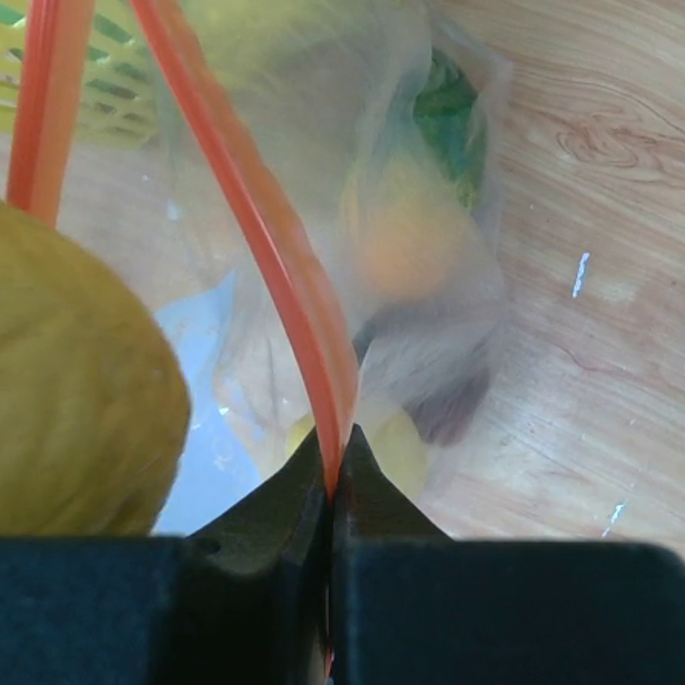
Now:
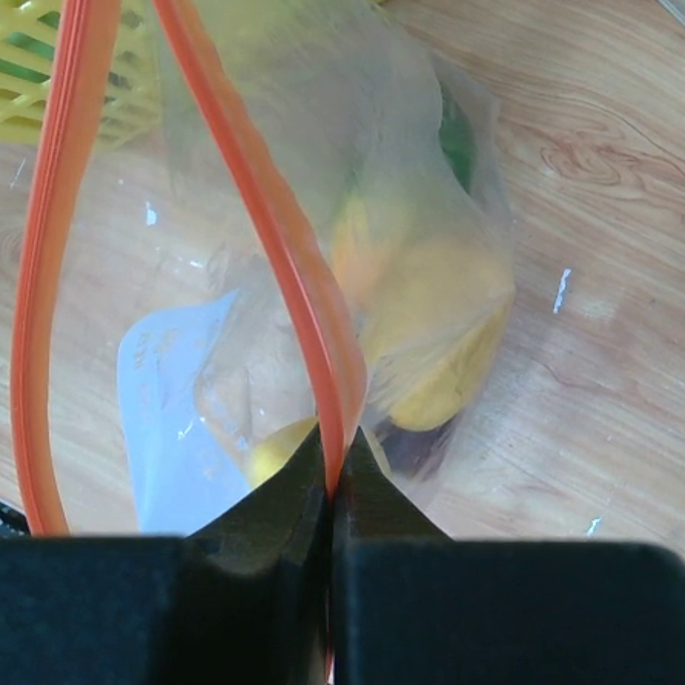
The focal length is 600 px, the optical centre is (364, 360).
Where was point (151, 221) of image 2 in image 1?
[173, 216]
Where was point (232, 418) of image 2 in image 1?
[255, 407]
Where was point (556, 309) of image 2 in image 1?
[575, 293]
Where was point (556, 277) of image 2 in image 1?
[575, 260]
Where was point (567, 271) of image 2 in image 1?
[585, 254]
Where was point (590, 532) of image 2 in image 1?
[613, 519]
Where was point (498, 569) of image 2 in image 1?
on the gripper
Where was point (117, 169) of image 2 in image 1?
[142, 166]
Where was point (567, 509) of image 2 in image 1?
[590, 494]
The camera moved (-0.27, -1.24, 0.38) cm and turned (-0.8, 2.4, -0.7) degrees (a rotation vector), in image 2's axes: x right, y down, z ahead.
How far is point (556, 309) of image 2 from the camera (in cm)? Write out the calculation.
Match in image 1: (575, 293)
Lens distortion: small
With the camera's turn undone = (575, 293) rotated by (0.8, -2.4, 0.7) degrees = (548, 288)
Disparity in y = 288 − 309 = -21 px
Pixels from centre = 288 − 360 = -72 px
Depth = (focal length × move down − pixels from centre × move ahead) ÷ disparity = (600 × (-1.24) − (-72) × 0.38) ÷ (-21) = (-744 − (-27.36)) ÷ (-21) = -716.64 ÷ (-21) = 34.1 cm
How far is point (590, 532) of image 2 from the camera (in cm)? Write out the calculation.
Match in image 1: (613, 519)
Lens distortion: small
With the camera's turn undone = (613, 519) rotated by (0.8, -2.4, 0.7) degrees = (581, 510)
Disparity in y = 510 − 532 = -22 px
Pixels from centre = 510 − 360 = 150 px
Depth = (focal length × move down − pixels from centre × move ahead) ÷ disparity = (600 × (-1.24) − 150 × 0.38) ÷ (-22) = (-744 − 57) ÷ (-22) = -801 ÷ (-22) = 36.4 cm
